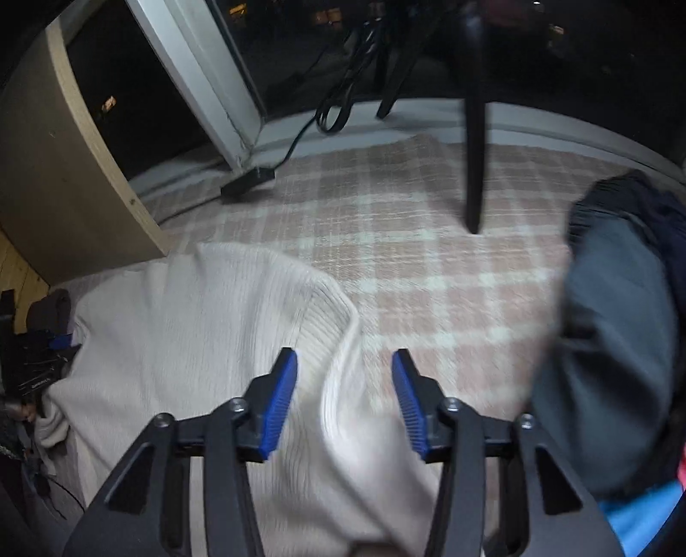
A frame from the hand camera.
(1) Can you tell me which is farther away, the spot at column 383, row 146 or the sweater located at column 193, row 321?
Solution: spot at column 383, row 146
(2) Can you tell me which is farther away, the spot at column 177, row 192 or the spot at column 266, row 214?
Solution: spot at column 177, row 192
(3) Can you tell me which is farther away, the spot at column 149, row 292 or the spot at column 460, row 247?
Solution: spot at column 149, row 292
